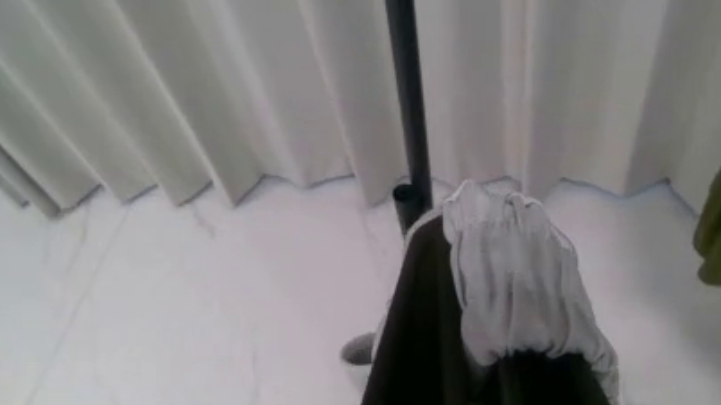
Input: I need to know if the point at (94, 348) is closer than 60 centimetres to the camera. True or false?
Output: False
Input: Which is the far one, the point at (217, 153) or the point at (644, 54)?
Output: The point at (217, 153)
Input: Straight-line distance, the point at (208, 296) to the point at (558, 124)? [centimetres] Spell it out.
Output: Ninety-two centimetres
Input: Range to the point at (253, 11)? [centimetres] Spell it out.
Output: One hundred nineteen centimetres
